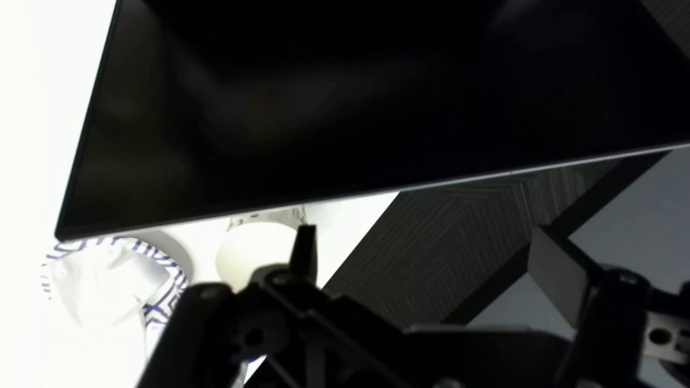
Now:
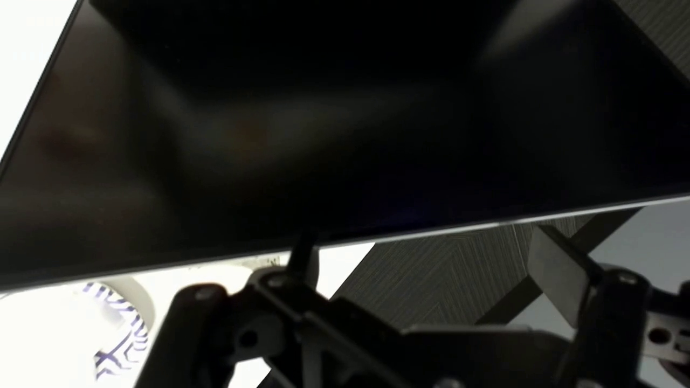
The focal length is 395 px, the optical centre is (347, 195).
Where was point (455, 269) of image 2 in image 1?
[464, 231]
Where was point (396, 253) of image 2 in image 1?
[407, 217]
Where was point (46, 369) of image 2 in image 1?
[101, 319]
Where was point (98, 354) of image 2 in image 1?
[145, 306]
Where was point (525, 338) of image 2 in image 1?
on the gripper
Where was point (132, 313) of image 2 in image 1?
[176, 269]
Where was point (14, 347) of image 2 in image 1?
[73, 300]
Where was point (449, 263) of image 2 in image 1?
[459, 226]
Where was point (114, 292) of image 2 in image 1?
[159, 250]
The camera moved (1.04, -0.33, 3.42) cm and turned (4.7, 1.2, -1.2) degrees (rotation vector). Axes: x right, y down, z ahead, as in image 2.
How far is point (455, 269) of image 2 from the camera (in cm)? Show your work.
Match in image 1: (464, 231)
Lens distortion: small
Corrected for the turn = (464, 231) rotated by (-4.7, -1.2, 1.2) degrees = (455, 266)
Disparity in y = 266 - 269 = -3 px, too small to triangulate
Depth ≈ 153.1 cm
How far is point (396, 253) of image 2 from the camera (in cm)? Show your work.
Match in image 1: (407, 217)
Lens distortion: small
Corrected for the turn = (407, 217) rotated by (-4.7, -1.2, 1.2) degrees = (398, 251)
Disparity in x = 398 - 396 = 2 px, too small to triangulate
Depth ≈ 146.2 cm
